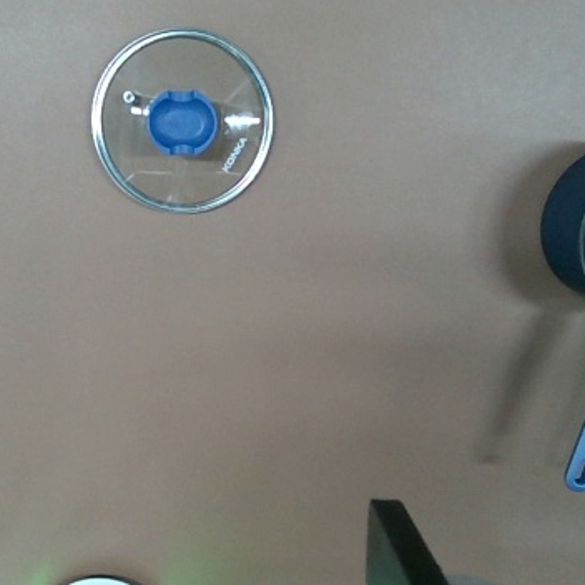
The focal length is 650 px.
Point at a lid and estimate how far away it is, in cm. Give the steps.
Location: (183, 107)
Edges: (181, 29), (181, 211)
Apparent size = 211 - 29 = 182 px
Actual size ~ 17.0 cm
Distance from the camera = focal length * actual size / apparent size = 650 * 17.0 / 182 = 60.7 cm
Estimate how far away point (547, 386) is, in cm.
69.8
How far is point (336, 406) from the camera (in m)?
0.696
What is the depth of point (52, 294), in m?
0.658
